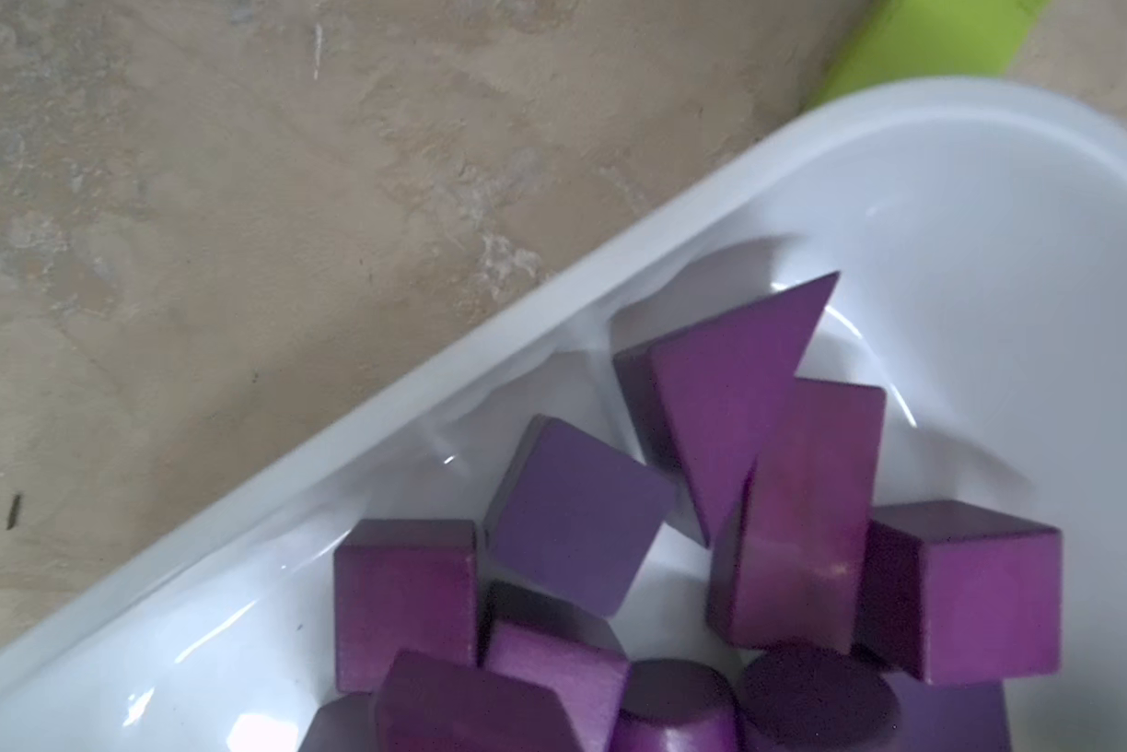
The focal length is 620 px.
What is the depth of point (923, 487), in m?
0.152
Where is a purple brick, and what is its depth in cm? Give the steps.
Pixel: (805, 525)
Opposite edges: (776, 643), (813, 382)
Size in the image = √((813 - 776)² + (643 - 382)²) = 264 px
Physical size ≈ 5.6 cm
Depth = focal length × physical size / size in the image = 620 × 5.6 / 264 = 13.2 cm
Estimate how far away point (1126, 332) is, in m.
0.099
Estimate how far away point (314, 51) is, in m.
0.148
